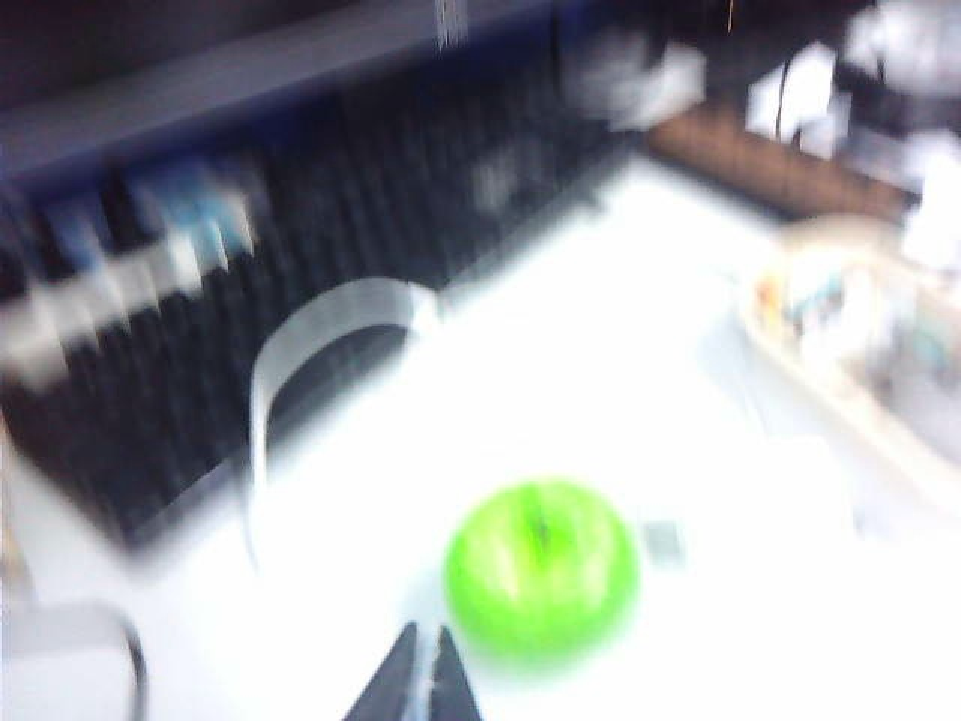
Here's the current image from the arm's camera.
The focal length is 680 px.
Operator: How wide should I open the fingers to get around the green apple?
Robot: about 7.1 centimeters
